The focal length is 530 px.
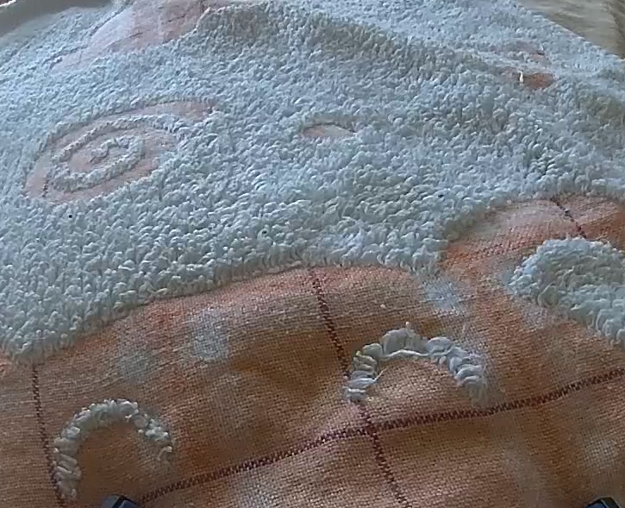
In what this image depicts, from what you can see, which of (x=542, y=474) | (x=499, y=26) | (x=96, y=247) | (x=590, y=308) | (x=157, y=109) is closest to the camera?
(x=542, y=474)

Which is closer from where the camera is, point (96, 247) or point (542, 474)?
point (542, 474)

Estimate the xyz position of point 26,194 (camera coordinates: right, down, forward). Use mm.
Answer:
(-102, -25, 169)

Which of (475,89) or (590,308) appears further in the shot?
(475,89)

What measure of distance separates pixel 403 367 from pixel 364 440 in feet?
0.059

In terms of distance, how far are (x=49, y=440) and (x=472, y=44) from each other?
0.222 m

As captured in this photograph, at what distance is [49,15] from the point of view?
33.9cm

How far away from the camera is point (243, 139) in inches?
6.66

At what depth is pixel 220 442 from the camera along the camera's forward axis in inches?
3.94

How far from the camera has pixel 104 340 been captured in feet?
0.386

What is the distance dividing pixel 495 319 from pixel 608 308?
2.9 cm

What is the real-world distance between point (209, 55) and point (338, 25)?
58 millimetres

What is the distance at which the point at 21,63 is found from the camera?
0.283m

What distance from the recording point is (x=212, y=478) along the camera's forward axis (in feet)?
0.313

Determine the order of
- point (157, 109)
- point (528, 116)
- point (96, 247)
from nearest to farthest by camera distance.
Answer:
point (96, 247), point (528, 116), point (157, 109)

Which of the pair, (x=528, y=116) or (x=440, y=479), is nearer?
(x=440, y=479)

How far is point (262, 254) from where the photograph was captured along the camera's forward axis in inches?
5.18

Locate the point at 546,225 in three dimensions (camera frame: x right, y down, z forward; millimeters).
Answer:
(62, -9, 131)

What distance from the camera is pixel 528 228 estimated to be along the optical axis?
13.1cm

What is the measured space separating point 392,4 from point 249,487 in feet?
0.833

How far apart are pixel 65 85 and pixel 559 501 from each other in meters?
0.261

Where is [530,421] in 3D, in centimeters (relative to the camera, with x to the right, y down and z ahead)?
(4.4, 3.3, 9.6)

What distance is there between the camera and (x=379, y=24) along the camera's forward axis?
23.8 cm
